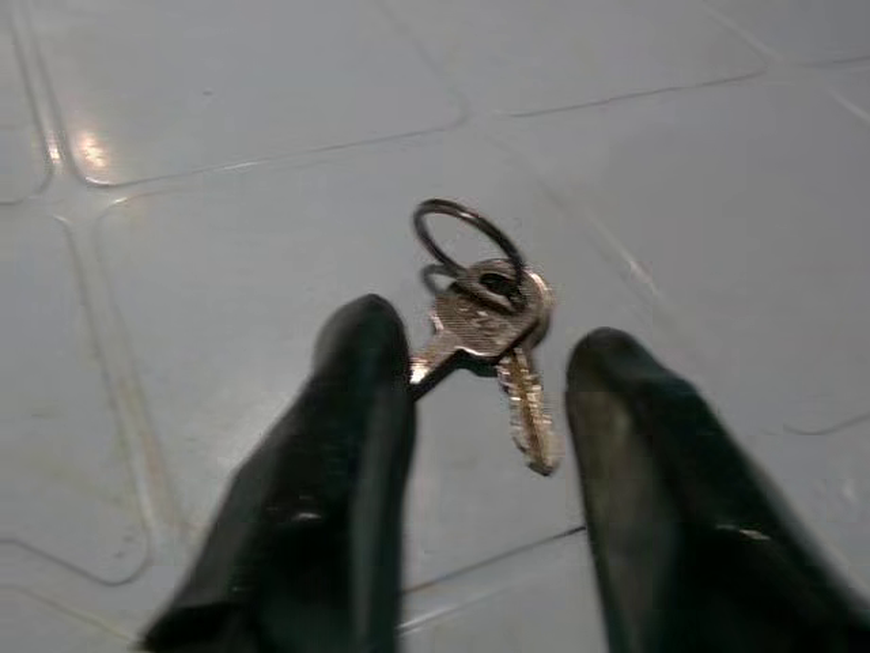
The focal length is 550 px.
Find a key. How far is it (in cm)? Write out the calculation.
Location: (476, 329)
Endpoints: (454, 283), (488, 363)
Apparent span = sqrt((488 - 454)^2 + (363 - 283)^2) = 87 px
Real span ≈ 1.9 cm
Distance from the camera = focal length * real span / apparent span = 550 * 1.9 / 87 = 12.0 cm
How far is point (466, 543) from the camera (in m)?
0.09
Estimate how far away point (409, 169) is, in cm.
13.5
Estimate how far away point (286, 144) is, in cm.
13.8
